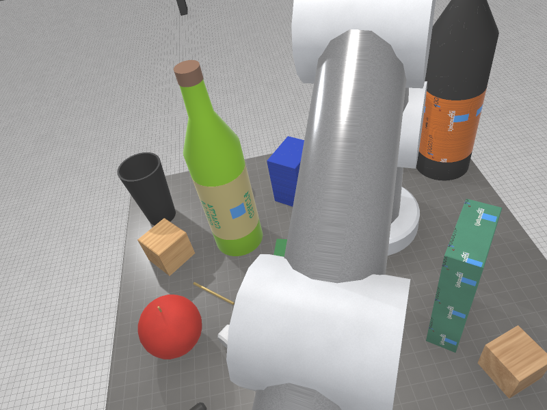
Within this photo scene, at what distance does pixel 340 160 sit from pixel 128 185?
439 mm

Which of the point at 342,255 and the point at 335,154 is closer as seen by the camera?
the point at 342,255

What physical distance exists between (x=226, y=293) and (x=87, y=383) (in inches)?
42.19

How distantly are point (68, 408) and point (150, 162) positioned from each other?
1.077 metres

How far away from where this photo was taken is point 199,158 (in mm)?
550

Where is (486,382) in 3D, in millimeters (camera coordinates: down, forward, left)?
(202, 503, -243)

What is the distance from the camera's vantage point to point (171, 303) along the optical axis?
0.553 m

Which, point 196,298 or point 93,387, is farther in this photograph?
point 93,387

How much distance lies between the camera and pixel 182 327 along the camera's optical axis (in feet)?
1.768

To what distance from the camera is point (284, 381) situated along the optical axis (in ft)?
0.974

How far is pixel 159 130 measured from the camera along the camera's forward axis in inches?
95.04

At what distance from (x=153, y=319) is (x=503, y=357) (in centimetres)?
40.0

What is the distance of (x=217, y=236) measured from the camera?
2.172 feet

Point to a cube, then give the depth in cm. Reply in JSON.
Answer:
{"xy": [167, 246], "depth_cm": 64.7}

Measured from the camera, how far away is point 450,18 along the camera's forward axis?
56.7 centimetres

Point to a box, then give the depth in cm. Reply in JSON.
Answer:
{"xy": [461, 272], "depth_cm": 42.7}

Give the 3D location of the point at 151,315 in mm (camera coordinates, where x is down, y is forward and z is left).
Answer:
(136, 544, 150)

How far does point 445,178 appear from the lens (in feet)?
2.388

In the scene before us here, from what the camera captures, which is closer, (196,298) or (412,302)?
(412,302)
